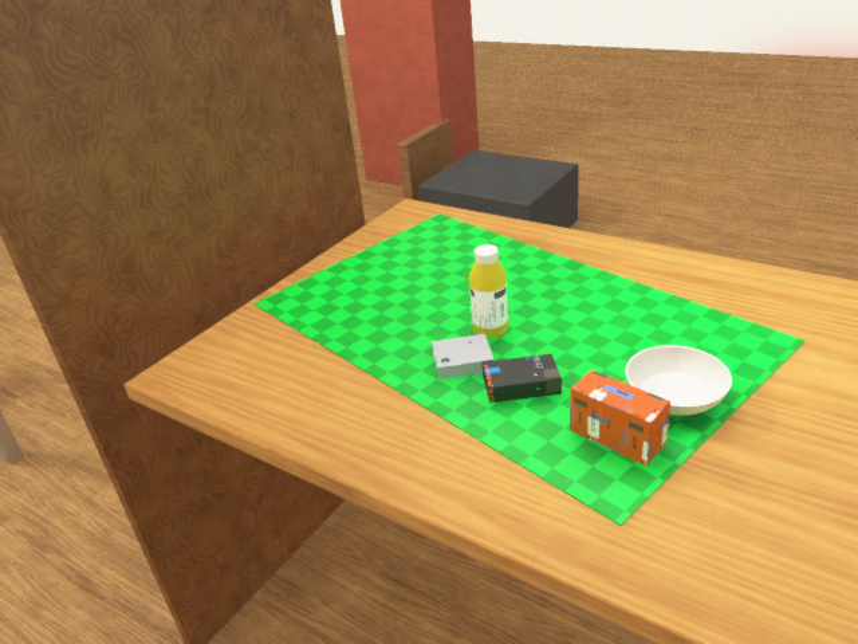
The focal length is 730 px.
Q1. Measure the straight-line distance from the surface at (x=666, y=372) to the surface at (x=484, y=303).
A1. Approx. 244 millimeters.

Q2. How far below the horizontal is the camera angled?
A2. Approx. 32°.

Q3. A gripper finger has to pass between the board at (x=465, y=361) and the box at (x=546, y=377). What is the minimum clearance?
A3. Approx. 8 millimeters.

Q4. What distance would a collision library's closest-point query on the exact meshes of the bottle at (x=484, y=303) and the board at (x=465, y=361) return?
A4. Approx. 18 millimeters.

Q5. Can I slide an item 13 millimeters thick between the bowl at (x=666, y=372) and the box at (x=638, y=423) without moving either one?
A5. Yes.

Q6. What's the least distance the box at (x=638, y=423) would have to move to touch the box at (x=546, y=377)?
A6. Approx. 44 millimeters.

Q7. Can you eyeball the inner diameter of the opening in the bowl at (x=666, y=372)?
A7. Approx. 110 millimeters.

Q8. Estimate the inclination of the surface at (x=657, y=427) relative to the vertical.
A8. Approx. 1°.

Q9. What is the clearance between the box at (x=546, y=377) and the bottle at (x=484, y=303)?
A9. Approx. 85 millimeters.

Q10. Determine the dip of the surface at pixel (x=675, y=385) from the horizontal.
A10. Approx. 0°.

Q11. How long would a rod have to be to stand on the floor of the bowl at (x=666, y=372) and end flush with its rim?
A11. Approx. 26 millimeters.

